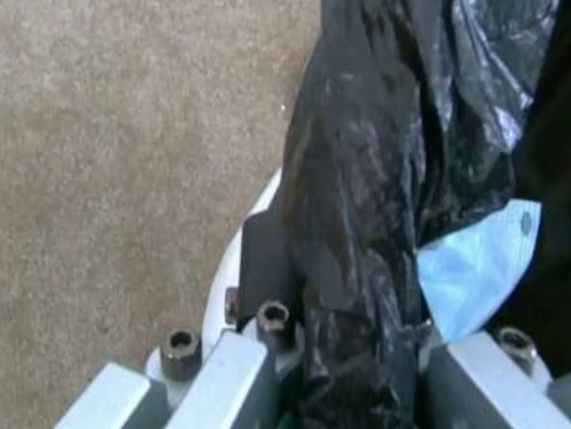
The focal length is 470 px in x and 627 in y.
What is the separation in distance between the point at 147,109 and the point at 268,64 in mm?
144

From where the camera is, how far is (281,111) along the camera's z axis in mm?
512

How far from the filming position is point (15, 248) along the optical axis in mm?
369

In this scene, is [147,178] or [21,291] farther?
[147,178]

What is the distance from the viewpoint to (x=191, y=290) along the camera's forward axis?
0.426m

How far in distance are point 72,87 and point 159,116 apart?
0.079 meters

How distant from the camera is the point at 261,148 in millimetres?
492

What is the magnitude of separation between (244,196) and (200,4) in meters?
0.163

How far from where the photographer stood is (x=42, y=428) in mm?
353

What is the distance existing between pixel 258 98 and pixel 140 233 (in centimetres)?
17.0

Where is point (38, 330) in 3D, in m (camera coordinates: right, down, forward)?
(-0.195, 0.069, 0.365)

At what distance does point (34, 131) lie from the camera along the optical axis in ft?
1.290

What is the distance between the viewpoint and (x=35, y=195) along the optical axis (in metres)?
0.383

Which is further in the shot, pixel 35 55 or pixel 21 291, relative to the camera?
pixel 35 55

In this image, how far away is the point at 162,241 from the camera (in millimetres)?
424

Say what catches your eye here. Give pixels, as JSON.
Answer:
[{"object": "light-blue tissue", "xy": [483, 264]}]

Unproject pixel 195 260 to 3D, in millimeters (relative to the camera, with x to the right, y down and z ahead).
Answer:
(-84, 31, 434)
